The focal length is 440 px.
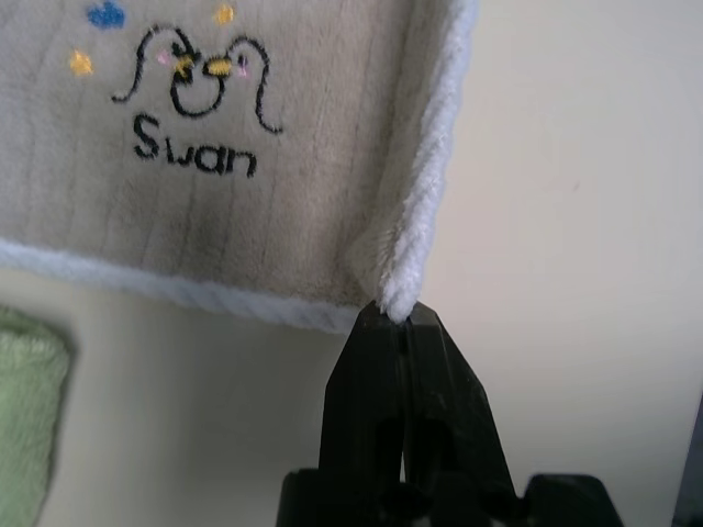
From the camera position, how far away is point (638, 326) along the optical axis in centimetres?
16.5

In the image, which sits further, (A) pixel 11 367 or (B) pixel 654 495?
(B) pixel 654 495

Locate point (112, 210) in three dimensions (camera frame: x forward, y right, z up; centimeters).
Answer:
(12.8, -7.1, 1.7)

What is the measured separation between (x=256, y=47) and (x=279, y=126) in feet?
0.077

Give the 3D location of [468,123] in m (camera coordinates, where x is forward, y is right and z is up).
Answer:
(0.152, 0.041, 0.051)

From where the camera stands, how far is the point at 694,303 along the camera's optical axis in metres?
0.166

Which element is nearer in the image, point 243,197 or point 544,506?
point 544,506

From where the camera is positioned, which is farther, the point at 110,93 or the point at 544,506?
the point at 110,93

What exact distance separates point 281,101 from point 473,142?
0.225 ft

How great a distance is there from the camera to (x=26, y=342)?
0.129 metres

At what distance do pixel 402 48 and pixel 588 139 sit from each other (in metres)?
0.078

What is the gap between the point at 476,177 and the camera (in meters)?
0.154

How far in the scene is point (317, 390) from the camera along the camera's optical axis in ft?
0.517

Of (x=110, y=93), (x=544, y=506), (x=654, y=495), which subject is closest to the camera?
(x=544, y=506)

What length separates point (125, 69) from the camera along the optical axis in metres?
0.123

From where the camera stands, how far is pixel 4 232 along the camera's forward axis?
0.127 m

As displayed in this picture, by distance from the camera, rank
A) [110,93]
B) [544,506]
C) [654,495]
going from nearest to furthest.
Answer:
[544,506] < [110,93] < [654,495]

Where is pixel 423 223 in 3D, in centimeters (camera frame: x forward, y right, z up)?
(10.5, 1.7, 1.1)

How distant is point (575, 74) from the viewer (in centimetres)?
15.3

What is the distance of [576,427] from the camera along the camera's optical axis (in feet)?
0.549

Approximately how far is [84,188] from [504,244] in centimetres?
13.9

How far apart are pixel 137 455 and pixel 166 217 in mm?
89

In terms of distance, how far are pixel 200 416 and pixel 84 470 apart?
0.148 ft
